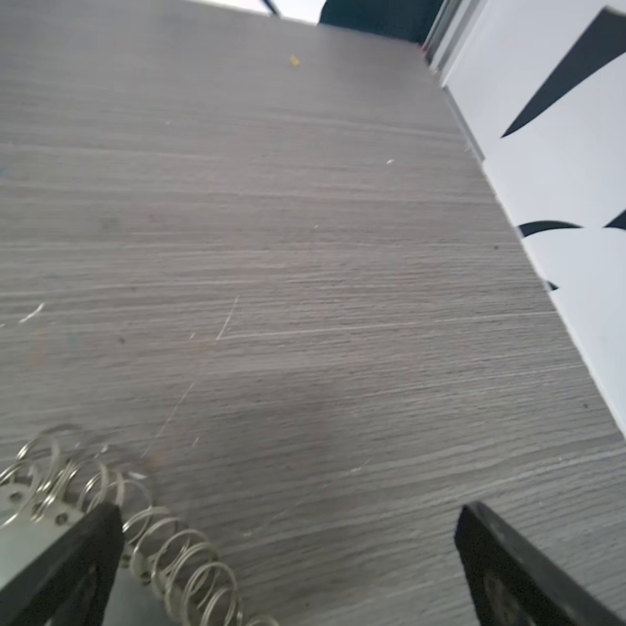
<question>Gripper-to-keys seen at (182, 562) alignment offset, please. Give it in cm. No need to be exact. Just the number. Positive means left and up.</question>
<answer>(+4, -6)</answer>
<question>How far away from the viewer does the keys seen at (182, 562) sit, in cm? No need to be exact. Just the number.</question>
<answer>14</answer>
